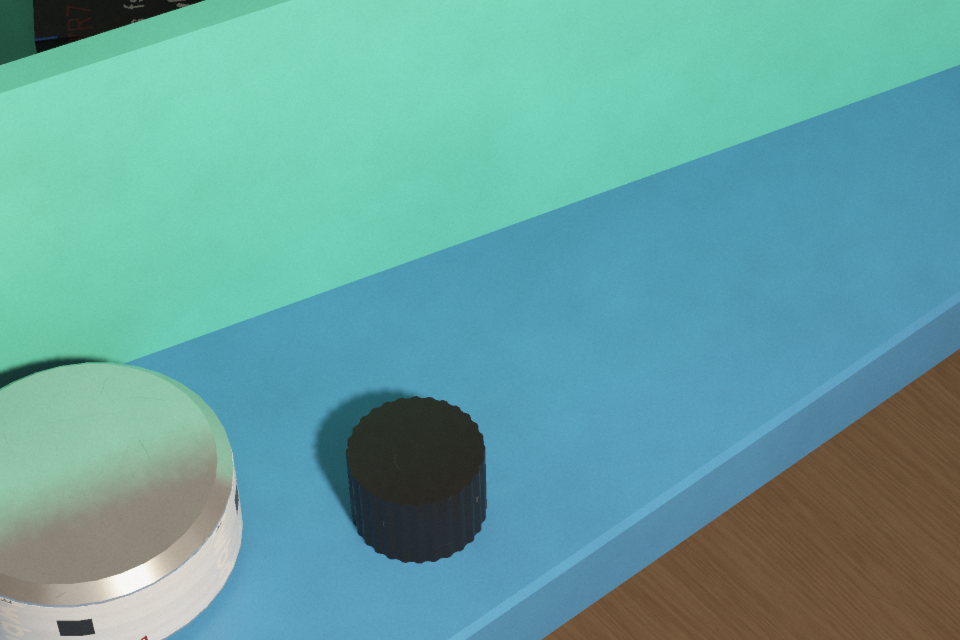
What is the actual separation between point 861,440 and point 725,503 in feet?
3.613

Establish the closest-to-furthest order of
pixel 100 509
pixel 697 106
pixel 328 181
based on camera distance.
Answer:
pixel 100 509 → pixel 328 181 → pixel 697 106

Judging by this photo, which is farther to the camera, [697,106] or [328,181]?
[697,106]

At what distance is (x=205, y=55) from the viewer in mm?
656

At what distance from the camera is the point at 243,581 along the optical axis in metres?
0.672

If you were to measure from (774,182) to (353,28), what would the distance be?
17.0 cm

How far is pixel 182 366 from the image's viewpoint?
0.726 metres

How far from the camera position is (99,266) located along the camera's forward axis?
2.277ft

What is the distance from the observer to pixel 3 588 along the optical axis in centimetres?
63.3

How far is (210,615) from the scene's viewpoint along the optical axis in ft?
2.182

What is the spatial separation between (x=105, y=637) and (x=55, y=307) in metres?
0.107

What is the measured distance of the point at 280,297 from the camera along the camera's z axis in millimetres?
738

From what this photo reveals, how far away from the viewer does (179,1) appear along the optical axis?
812 mm

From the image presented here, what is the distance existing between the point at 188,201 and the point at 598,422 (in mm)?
138

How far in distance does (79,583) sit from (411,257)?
17.4cm

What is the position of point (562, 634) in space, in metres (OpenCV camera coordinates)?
(0.058, 0.223, 1.685)

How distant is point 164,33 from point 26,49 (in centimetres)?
18.6

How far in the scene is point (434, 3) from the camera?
2.233 feet

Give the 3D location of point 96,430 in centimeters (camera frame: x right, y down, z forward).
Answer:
(-10.7, 3.1, 66.5)

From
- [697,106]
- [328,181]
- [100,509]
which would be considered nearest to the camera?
[100,509]

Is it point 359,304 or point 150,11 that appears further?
point 150,11

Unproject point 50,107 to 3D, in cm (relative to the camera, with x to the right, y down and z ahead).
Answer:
(-11.6, -5.8, 64.4)
